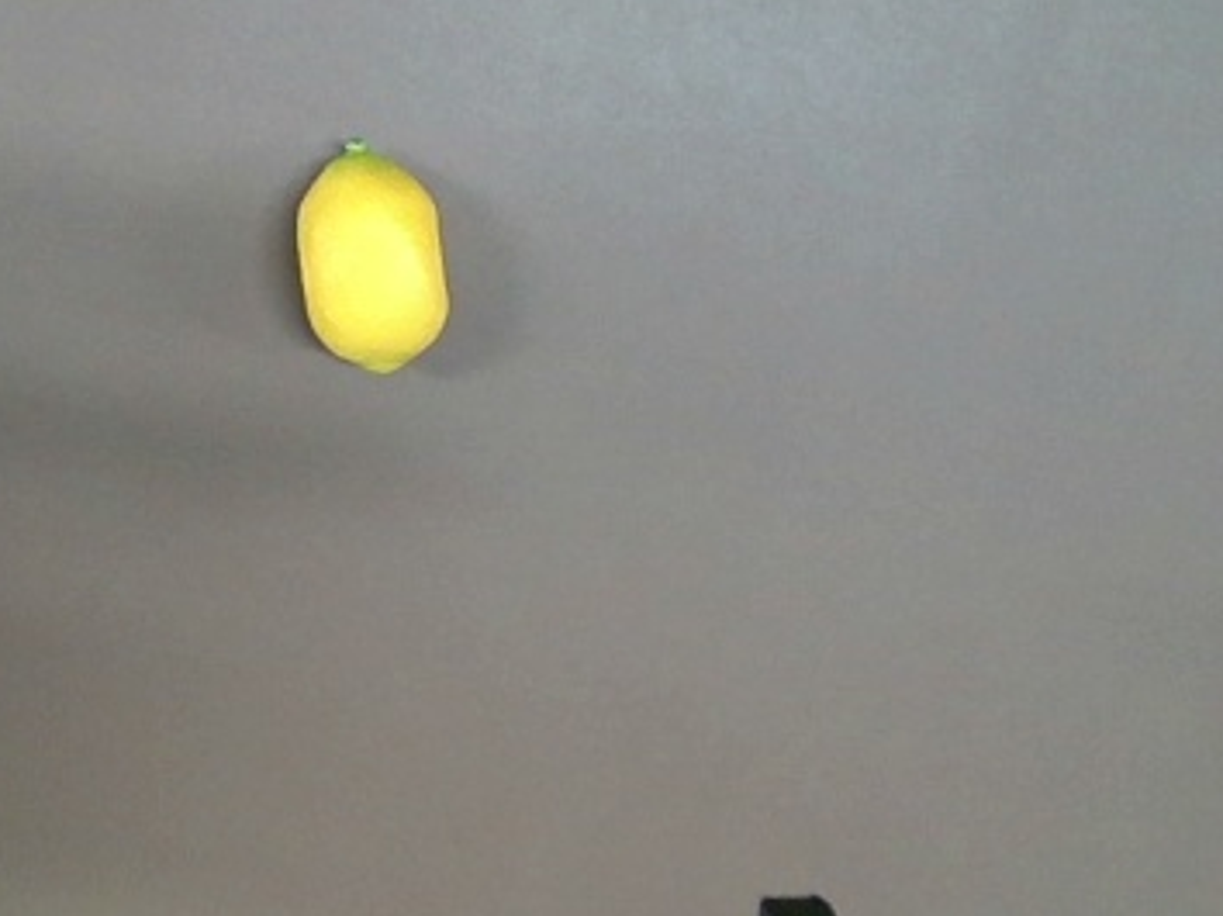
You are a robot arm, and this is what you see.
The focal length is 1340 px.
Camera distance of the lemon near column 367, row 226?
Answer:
Somewhere near 515mm.
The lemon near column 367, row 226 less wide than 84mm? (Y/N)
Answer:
Y
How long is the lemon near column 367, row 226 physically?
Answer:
Roughly 94mm at its longest.
